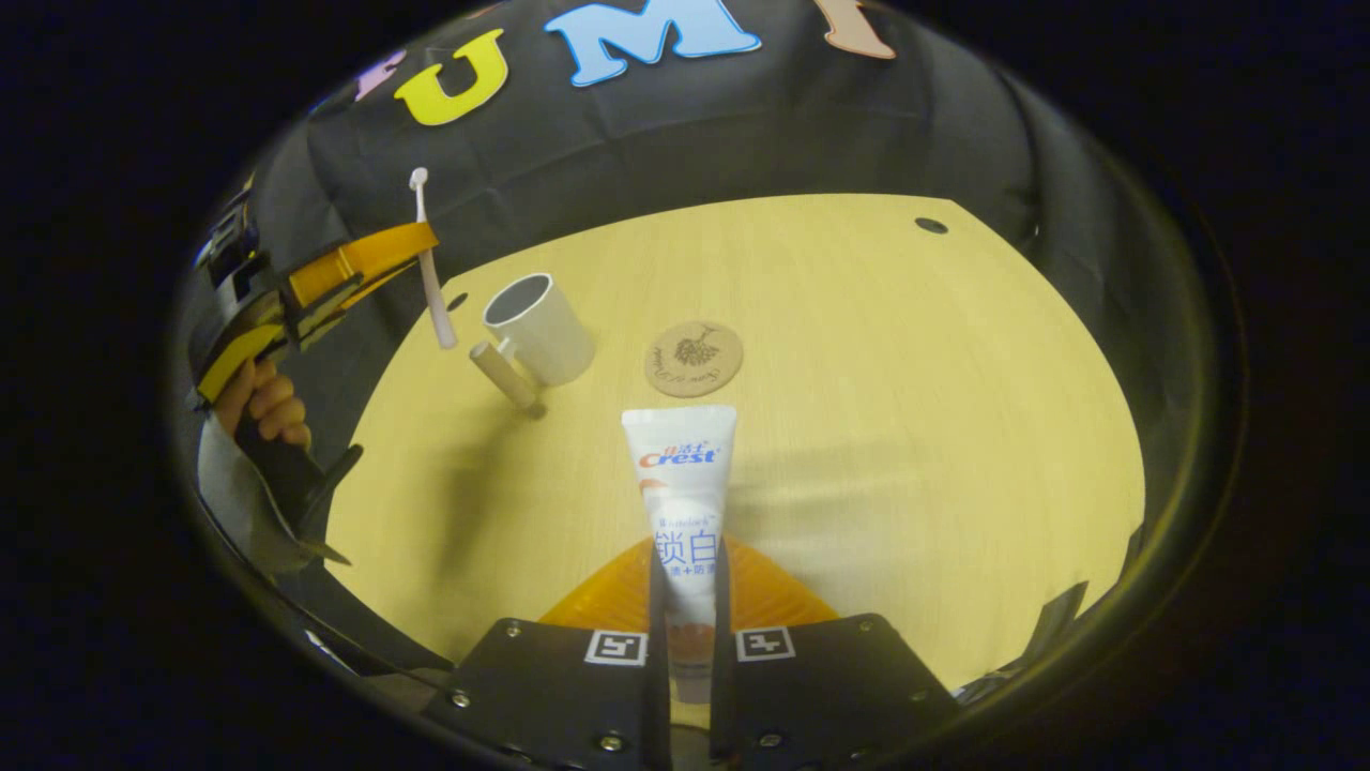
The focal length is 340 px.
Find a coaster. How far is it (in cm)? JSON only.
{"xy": [697, 349], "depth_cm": 32.9}
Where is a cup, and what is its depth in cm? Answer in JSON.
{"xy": [530, 319], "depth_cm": 27.2}
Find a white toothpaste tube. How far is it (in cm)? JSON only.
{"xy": [678, 437], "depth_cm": 13.2}
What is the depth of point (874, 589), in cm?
16.7
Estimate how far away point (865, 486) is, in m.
0.215
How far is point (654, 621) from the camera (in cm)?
7.9
